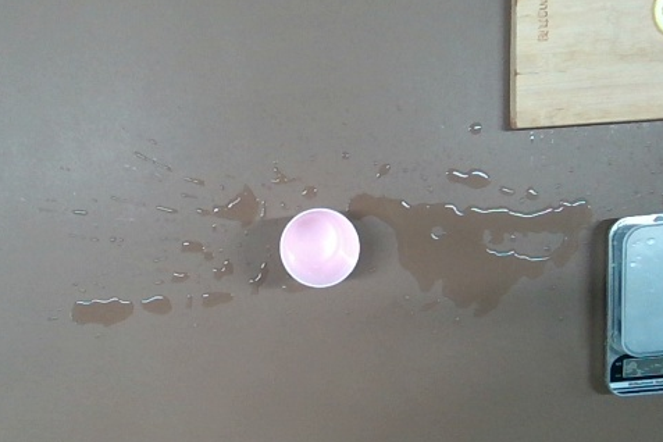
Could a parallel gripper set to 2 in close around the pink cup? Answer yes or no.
no
